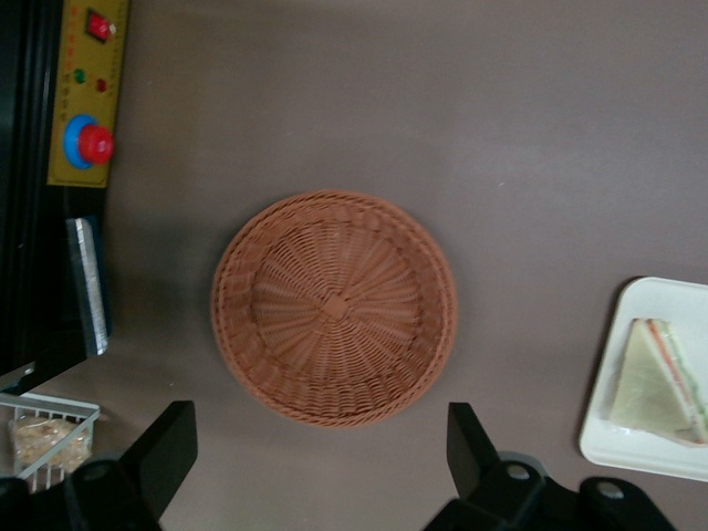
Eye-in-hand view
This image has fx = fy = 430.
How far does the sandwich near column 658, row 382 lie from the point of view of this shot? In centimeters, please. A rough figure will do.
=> I'd say 56 cm.
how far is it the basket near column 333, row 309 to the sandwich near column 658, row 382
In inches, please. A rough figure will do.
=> Somewhere around 17 in.
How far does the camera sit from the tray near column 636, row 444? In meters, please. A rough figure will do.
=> 0.58 m or so.
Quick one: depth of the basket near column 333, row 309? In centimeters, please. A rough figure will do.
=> About 55 cm from the camera.
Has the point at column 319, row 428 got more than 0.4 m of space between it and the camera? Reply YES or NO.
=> YES
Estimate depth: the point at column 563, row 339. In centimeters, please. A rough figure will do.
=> Roughly 56 cm from the viewpoint.
